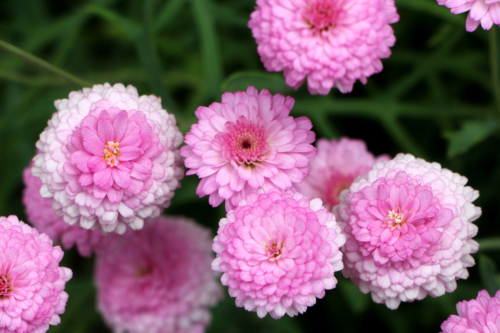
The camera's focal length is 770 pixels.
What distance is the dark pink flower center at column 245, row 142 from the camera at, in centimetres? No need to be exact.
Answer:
20 cm.
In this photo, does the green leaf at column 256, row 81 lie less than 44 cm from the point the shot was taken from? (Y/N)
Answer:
Y.
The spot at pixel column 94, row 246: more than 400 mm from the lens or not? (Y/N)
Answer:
N.
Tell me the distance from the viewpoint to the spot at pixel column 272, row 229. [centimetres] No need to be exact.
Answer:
19 cm.
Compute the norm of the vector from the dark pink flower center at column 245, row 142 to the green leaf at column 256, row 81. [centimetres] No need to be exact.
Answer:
4 cm.
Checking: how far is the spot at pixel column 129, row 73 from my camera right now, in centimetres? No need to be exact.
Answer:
31 cm.
